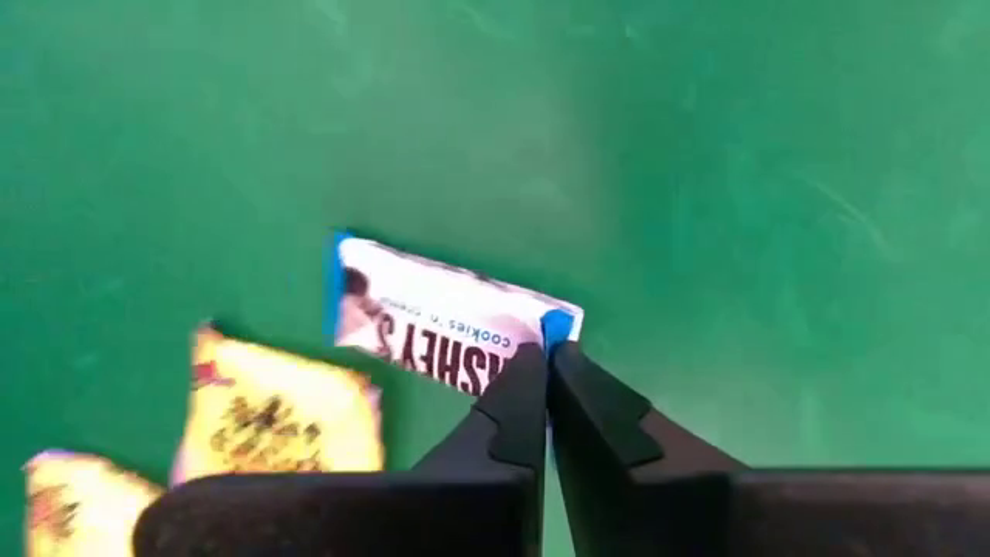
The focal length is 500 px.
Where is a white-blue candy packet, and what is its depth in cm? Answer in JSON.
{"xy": [441, 319], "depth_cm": 13.8}
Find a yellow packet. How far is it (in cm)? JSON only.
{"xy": [283, 409], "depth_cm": 14.6}
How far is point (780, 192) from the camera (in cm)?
11.8
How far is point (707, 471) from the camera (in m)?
0.06
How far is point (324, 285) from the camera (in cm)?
14.9
